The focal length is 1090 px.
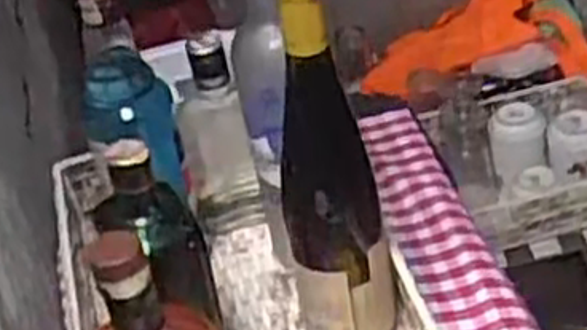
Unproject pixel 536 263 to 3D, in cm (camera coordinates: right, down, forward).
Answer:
(33.8, 13.9, 150.3)

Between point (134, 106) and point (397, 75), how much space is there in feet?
3.405

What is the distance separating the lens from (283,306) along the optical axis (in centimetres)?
94.7

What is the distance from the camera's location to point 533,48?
67.39 inches

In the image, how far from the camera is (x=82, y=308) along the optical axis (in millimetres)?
941

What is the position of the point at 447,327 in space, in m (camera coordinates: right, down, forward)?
(0.125, 0.132, 0.887)

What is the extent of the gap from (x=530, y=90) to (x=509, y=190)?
0.179 meters

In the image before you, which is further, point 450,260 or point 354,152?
point 450,260

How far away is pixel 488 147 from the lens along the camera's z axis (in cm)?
154.7

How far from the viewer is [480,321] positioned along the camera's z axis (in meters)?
0.888

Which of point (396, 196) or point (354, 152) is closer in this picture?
point (354, 152)

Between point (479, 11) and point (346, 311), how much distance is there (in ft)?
3.601

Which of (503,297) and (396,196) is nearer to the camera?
(503,297)

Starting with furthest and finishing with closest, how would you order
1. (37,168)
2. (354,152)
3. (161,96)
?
(37,168) > (161,96) > (354,152)

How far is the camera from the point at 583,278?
157.3 centimetres

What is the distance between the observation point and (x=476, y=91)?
1.622 m

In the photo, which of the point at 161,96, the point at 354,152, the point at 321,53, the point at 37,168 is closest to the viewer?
the point at 321,53

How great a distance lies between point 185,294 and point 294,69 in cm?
18.1

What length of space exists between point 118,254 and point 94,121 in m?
0.235

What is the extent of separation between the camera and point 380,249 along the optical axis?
0.861m

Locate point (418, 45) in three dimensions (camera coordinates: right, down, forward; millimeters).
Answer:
(214, -205, 1863)

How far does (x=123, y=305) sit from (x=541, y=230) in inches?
34.84

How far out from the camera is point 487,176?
1.567 metres
